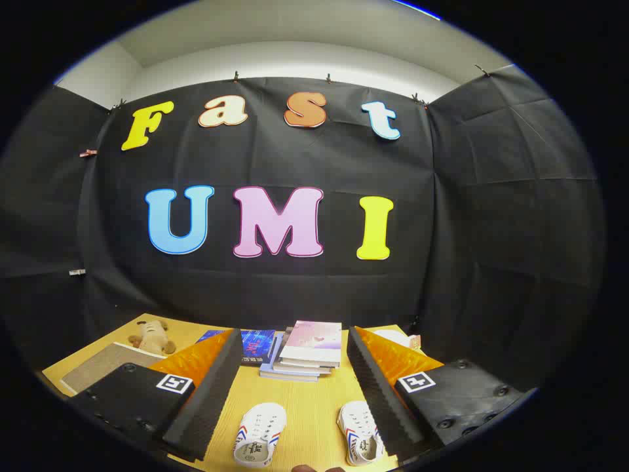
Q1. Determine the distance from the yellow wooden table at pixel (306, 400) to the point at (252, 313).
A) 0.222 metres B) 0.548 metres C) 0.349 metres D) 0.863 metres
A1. B

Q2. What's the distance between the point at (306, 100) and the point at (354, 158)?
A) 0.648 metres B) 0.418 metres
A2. B

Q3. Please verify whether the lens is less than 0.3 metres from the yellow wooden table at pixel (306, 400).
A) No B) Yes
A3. A

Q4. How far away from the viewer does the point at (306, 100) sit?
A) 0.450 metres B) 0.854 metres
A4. B

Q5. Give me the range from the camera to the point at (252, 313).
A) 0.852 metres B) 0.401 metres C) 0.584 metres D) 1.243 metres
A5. A

